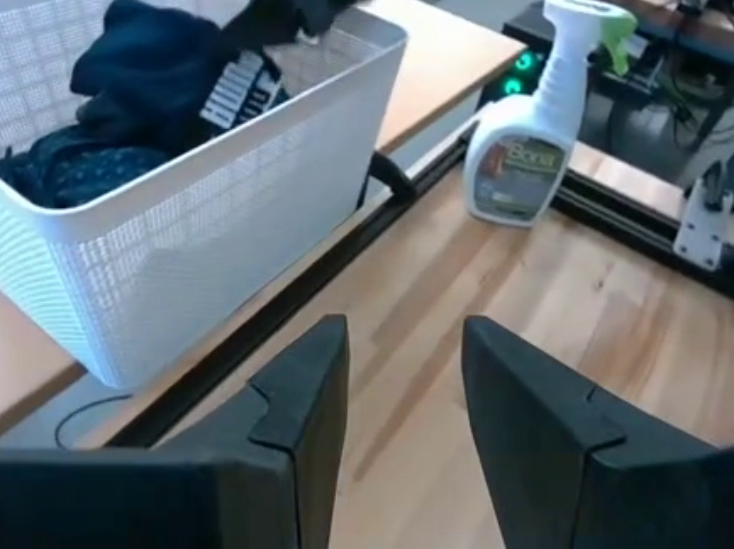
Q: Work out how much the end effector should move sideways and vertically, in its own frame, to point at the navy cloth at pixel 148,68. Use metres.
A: It's 0.188 m to the left and 0.042 m up.
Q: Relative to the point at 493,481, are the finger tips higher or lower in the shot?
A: In the shot, the finger tips appear higher than the point at 493,481.
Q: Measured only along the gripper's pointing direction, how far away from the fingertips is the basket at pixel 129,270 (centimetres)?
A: Something like 22.6 cm.
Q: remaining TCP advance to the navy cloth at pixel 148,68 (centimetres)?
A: 37.8 cm forward.
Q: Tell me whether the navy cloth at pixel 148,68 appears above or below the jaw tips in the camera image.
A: In the camera image, the navy cloth at pixel 148,68 is above the jaw tips.
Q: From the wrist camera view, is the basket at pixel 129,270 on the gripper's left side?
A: yes
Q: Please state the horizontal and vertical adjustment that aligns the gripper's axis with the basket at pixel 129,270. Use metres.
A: Aligning the claw with the basket at pixel 129,270 in the gripper's frame takes 0.159 m to the left and 0.076 m down.
